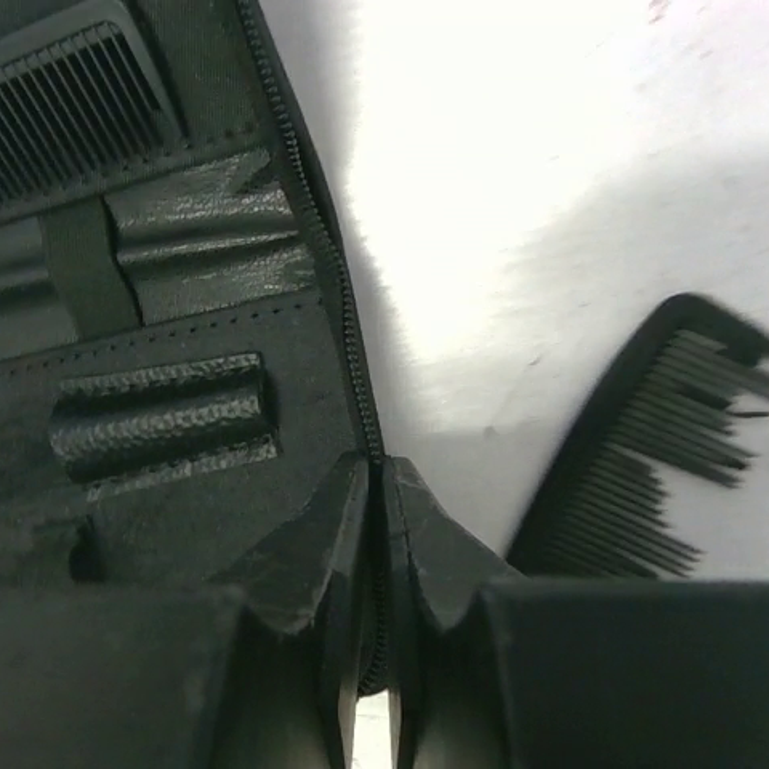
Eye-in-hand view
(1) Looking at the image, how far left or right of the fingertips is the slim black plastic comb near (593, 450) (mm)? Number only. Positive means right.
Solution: 47
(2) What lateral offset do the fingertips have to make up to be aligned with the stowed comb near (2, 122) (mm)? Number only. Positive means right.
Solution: -82
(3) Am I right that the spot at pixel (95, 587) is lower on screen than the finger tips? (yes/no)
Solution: Yes
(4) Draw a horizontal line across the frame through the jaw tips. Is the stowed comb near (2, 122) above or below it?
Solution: Above
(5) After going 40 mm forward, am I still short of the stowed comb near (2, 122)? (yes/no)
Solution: Yes
